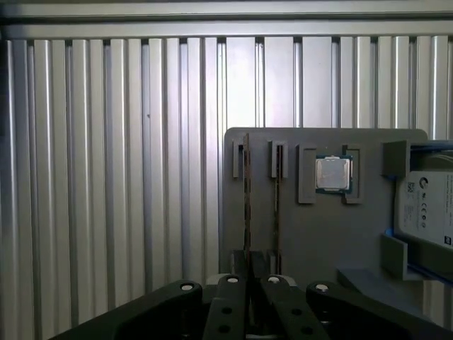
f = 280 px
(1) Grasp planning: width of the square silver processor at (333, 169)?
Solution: roughly 3.1 centimeters
